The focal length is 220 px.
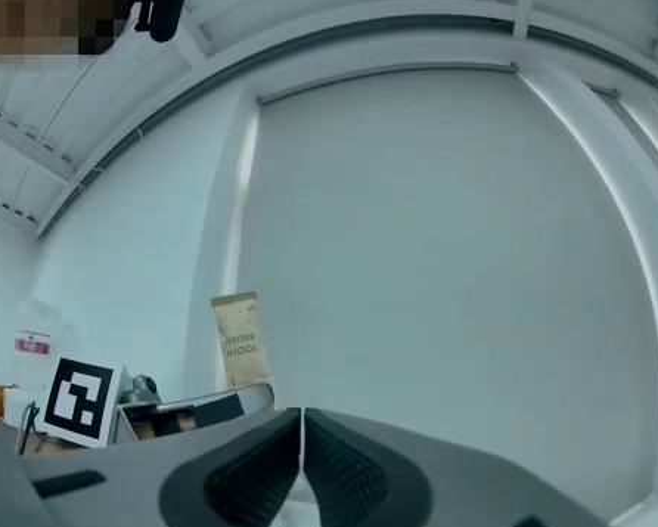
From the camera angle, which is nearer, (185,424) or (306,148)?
(185,424)

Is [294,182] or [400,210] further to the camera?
[294,182]

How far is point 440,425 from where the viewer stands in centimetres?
42.5

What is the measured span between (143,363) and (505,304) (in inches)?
40.00

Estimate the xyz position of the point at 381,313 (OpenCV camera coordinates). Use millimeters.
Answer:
(138, 128, 566)

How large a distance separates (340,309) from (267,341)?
0.744 ft

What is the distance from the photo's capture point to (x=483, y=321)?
50.8 cm

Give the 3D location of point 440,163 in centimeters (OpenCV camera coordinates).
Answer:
(38.6, -35.3, 73.0)

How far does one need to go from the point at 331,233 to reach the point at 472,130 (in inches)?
28.32

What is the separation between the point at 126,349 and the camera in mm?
504

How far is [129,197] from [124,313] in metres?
0.713

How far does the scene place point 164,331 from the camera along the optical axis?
0.491 m

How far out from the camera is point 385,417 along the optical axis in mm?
456

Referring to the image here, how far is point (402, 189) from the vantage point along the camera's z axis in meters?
0.714

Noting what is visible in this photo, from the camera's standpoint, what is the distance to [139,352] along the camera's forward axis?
485mm

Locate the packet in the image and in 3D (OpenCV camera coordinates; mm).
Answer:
[241, 341], at (-85, 75, 195)

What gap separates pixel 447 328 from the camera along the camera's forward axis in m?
0.519

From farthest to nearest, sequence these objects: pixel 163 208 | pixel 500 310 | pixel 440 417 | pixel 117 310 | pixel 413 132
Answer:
pixel 413 132 → pixel 163 208 → pixel 117 310 → pixel 500 310 → pixel 440 417
